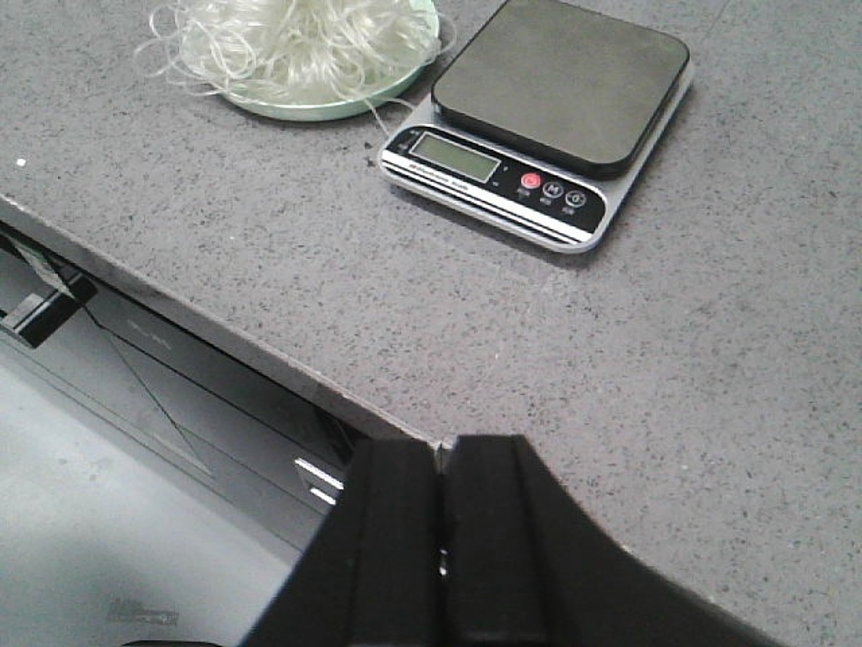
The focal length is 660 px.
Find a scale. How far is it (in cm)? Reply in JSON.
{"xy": [531, 138], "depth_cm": 40.3}
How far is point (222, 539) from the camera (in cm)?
113.1
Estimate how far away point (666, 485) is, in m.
0.318
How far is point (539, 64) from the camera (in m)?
0.440
